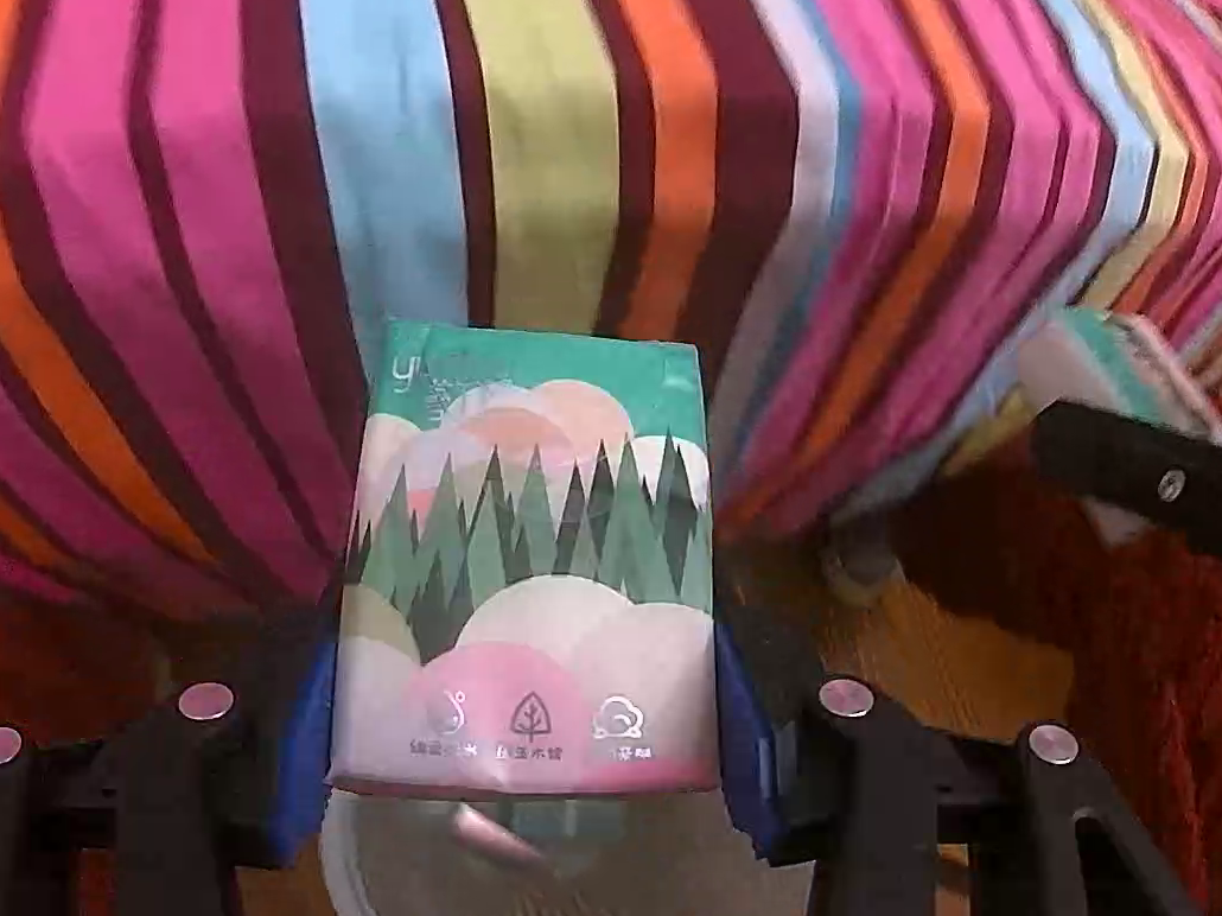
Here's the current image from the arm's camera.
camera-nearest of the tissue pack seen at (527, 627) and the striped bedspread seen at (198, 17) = The tissue pack.
